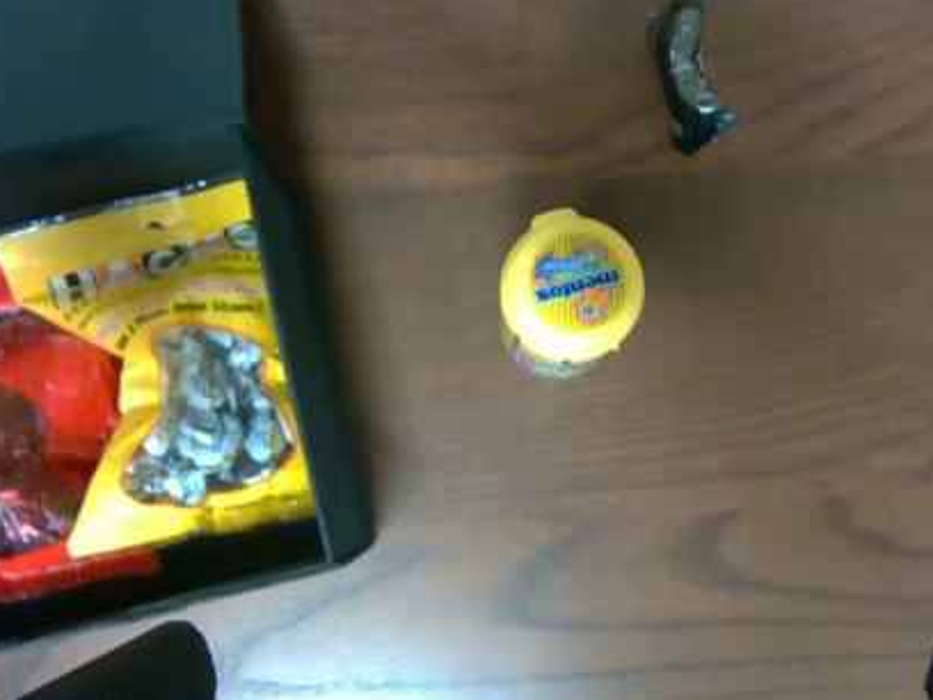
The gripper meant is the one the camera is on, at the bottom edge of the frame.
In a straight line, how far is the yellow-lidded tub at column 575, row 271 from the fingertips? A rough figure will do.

0.21m

